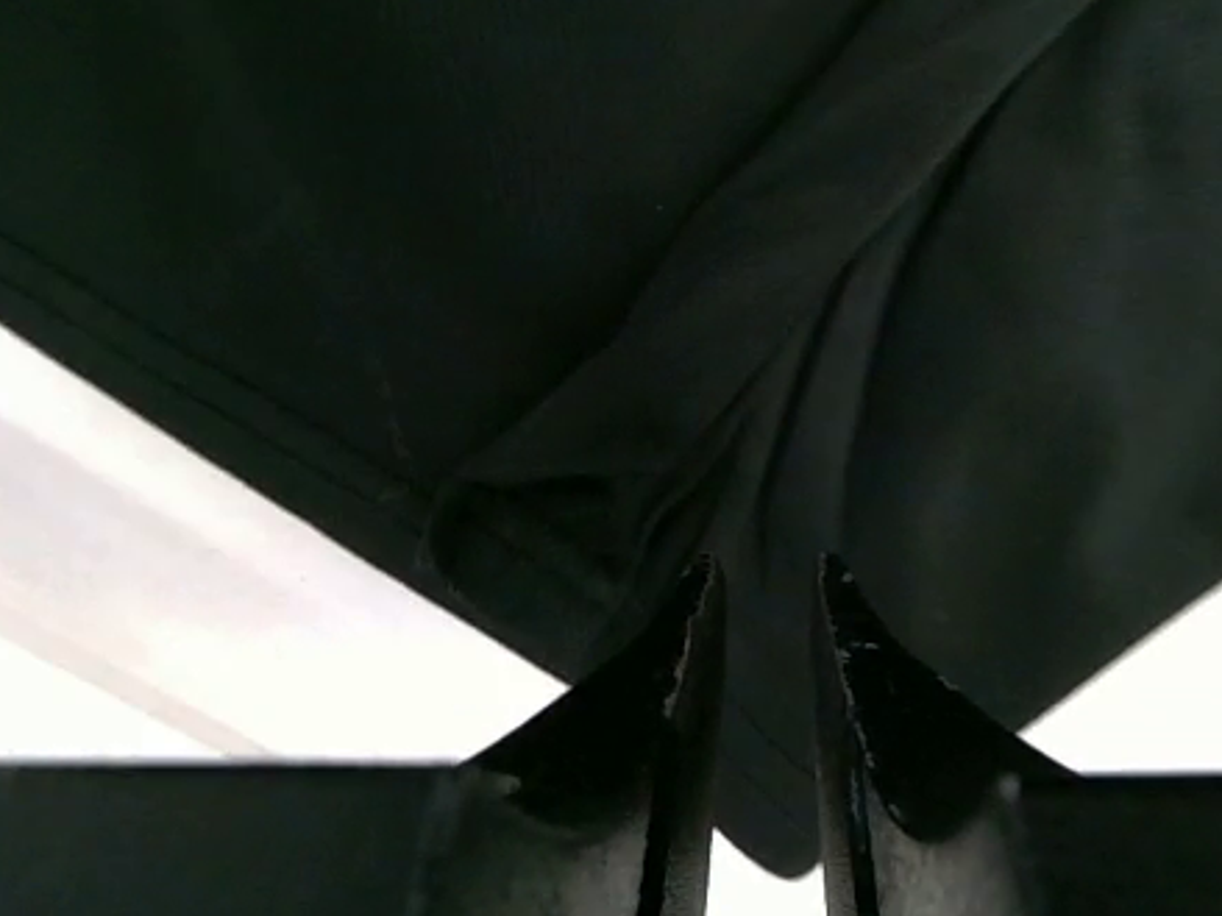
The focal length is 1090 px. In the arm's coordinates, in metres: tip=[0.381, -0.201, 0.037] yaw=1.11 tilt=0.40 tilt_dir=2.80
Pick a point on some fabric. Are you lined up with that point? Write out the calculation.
Fabric: at (978, 185)
Where the gripper would land: (762, 483)
Offset right in the picture ≈ 0.029 m
Offset up in the picture ≈ 0.047 m
Picture right, in the arm's axes = (cos(yaw), sin(yaw)) = (cos(1.11), sin(1.11)) = (0.445, 0.896)
Picture up, in the arm's axes = (-sin(yaw), cos(yaw)) = (-0.896, 0.445)
Move = offset right · picture right + offset up · picture up = 0.029 · (0.445, 0.896) + 0.047 · (-0.896, 0.445) = (-0.029, 0.047) m
Goal = tip + move = (0.381, -0.201) + (-0.029, 0.047) = (0.352, -0.154) m
Distance to move = √((-0.029)² + 0.047²) = 0.055 m
Lined up (within 0.02 m)? 0.055 ≥ 0.02, so no
